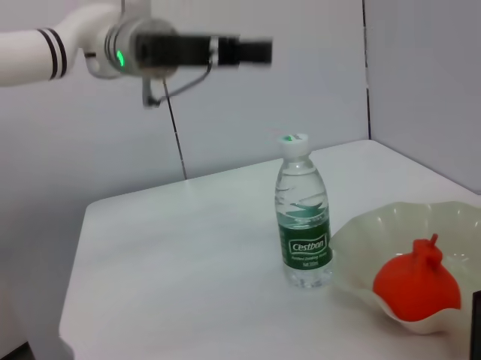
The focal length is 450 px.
The real width of the bottle is roughly 59 millimeters.
The actual length of the bottle is close to 181 millimeters.
Straight-line distance, the table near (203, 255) to the pale green fruit plate near (359, 242): 223 millimeters.
The pale green fruit plate and the orange differ in depth, and the closer of them is the orange.
Checking the table against the bottle, the one with less depth is the bottle.
